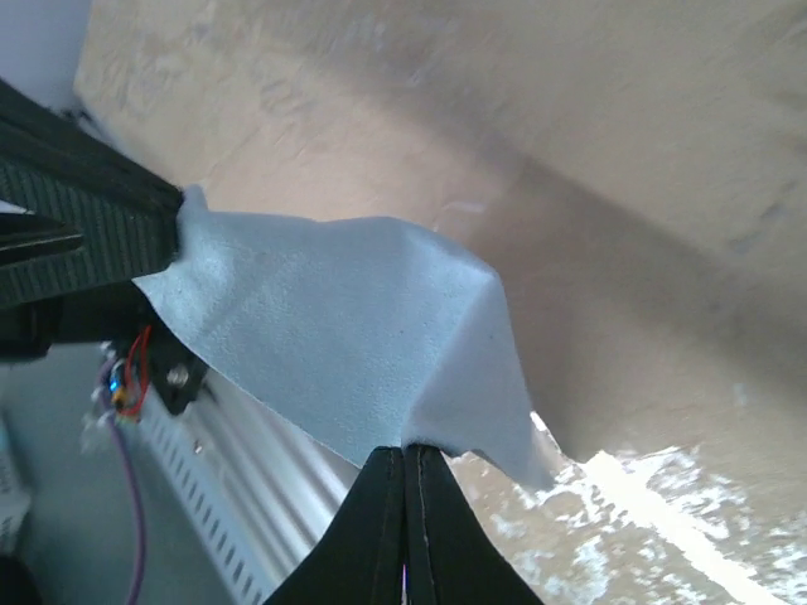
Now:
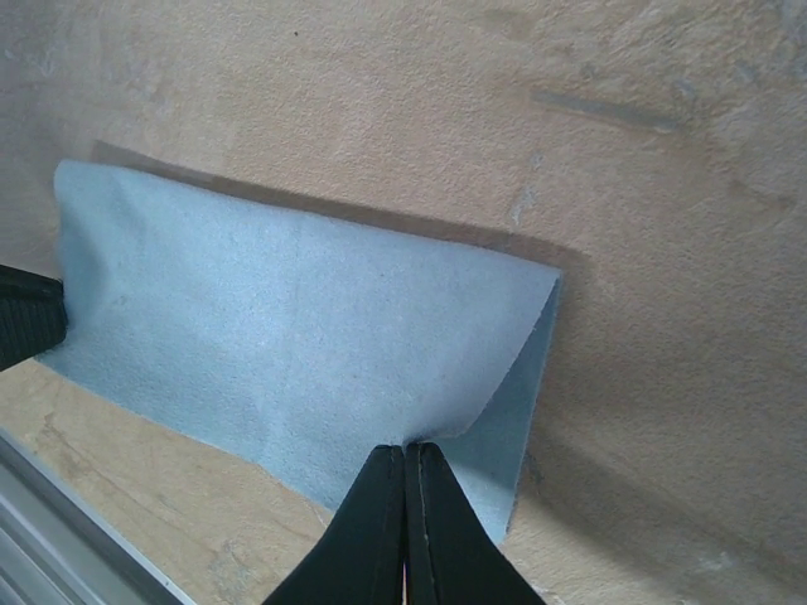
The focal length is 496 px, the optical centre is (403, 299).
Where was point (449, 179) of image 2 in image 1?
[722, 191]
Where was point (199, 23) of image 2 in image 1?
[551, 68]
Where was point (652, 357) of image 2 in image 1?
out of view
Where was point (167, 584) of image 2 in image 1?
hidden
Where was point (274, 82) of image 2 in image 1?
[600, 113]
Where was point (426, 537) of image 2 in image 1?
on the gripper
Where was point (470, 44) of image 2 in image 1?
[761, 109]
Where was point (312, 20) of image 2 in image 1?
[642, 79]
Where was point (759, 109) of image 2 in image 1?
out of view
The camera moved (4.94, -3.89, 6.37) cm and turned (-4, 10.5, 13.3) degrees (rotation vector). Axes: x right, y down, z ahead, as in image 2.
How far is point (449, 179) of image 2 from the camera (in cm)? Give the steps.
Match in image 1: (722, 191)
Lens distortion: small
Corrected for the turn = (722, 191) rotated by (4, -10.5, -13.3) degrees = (578, 109)
Shift in x = 578 - 449 = 129 px
Pixels from centre = 578 - 403 = 175 px
Depth = (focal length * move right - pixels from centre * move ahead) / shift = (496 * 4.94 - 175 * 6.37) / 129 = (2450.24 - 1114.75) / 129 = 1335.49 / 129 = 10.4 cm
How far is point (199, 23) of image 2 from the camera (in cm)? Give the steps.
Match in image 1: (551, 68)
Lens distortion: small
Corrected for the turn = (551, 68) rotated by (4, -10.5, -13.3) degrees = (400, 14)
Shift in x = 400 - 199 = 201 px
Pixels from centre = 400 - 403 = -3 px
Depth = (focal length * move right - pixels from centre * move ahead) / shift = (496 * 4.94 - (-3) * 6.37) / 201 = (2450.24 - (-19.11)) / 201 = 2469.35 / 201 = 12.3 cm
